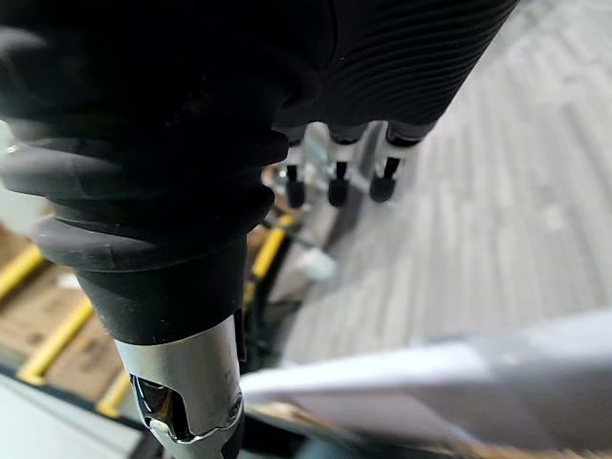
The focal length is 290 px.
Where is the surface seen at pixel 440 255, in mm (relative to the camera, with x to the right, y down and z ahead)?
(438, 43, 897)

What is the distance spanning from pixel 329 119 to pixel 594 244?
29.93 inches

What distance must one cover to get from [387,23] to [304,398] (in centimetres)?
18.7

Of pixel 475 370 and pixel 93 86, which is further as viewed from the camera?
pixel 475 370

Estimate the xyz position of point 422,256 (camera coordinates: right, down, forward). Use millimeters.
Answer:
(407, 49, 957)

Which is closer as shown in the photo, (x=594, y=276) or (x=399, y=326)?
(x=594, y=276)

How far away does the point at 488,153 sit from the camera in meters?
0.967

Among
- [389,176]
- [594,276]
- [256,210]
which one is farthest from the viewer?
[594,276]

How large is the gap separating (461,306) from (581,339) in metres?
0.753

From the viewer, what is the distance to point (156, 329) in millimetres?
73

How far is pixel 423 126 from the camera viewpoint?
0.353 feet

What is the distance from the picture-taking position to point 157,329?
7.3 cm

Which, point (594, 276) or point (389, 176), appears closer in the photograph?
point (389, 176)

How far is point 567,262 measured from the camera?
1.989 feet

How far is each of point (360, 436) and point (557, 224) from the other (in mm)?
772

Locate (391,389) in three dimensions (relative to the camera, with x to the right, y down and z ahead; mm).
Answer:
(43, 68, 133)

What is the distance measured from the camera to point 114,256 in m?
0.056

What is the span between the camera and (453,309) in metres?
0.771

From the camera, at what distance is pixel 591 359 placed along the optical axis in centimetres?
9.2

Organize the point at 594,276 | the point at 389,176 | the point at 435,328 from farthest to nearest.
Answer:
the point at 435,328, the point at 594,276, the point at 389,176

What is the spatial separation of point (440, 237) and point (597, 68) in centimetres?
64.2

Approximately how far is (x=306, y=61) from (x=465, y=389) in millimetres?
127

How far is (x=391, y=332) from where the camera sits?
2.935ft
